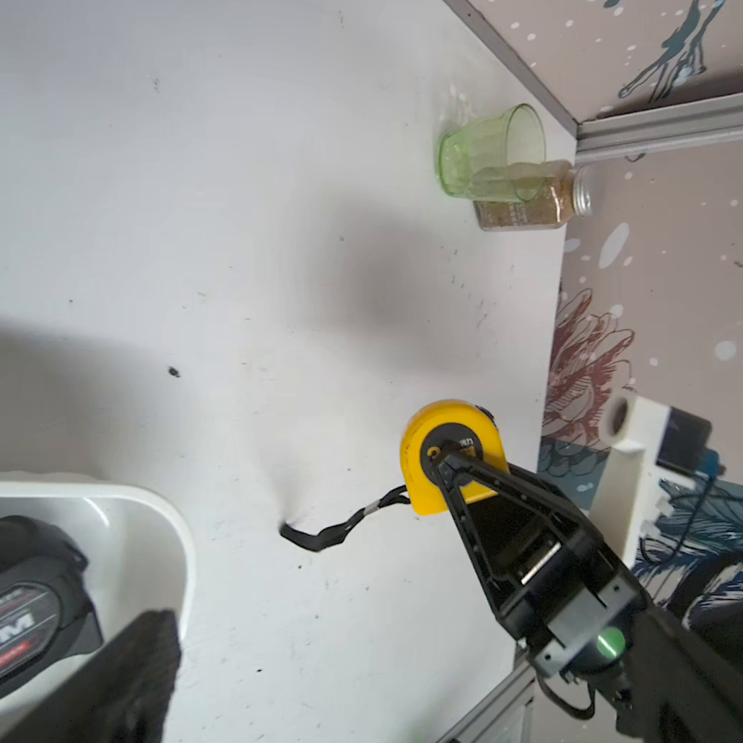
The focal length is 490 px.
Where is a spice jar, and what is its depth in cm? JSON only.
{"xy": [560, 203], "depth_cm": 44.8}
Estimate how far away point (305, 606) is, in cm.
37.8
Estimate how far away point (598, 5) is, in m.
0.52
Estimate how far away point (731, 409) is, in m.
0.61
